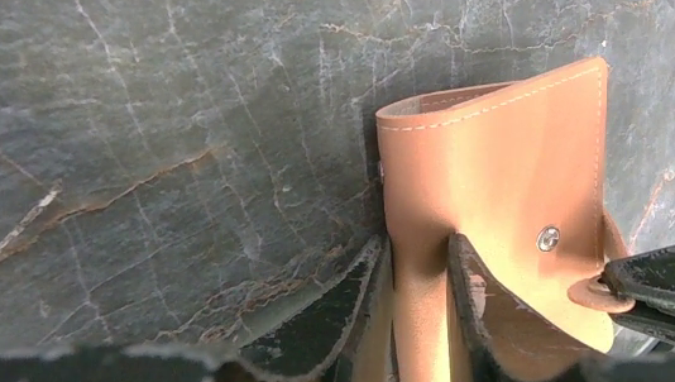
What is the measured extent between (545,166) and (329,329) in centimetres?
9.0

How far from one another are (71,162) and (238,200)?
0.03 metres

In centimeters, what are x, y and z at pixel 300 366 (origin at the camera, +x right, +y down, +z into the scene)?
(-0.4, 2.2, 7.0)

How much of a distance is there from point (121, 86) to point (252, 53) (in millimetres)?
26

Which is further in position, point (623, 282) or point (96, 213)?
point (623, 282)

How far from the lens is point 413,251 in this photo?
14.1 centimetres

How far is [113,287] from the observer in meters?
0.11

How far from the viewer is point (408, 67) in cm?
14.5

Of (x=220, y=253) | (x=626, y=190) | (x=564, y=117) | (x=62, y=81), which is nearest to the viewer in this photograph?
(x=62, y=81)

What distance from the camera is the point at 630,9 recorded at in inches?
8.75

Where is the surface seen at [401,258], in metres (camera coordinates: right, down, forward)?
(0.017, 0.018, 0.145)

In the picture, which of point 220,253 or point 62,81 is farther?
point 220,253

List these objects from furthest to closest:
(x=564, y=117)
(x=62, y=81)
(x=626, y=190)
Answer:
(x=626, y=190) → (x=564, y=117) → (x=62, y=81)

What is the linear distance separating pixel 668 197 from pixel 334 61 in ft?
0.91

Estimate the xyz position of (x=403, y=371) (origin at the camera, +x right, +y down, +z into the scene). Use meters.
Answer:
(0.020, 0.052, 0.159)

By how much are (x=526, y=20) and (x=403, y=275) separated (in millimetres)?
96

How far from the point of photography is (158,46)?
104 millimetres

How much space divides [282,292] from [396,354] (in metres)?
0.05

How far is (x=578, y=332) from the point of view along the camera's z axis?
17.6 centimetres

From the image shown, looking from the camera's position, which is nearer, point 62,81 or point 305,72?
point 62,81

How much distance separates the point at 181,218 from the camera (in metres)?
0.12

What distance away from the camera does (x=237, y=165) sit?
11.9 centimetres

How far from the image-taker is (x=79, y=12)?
0.312ft
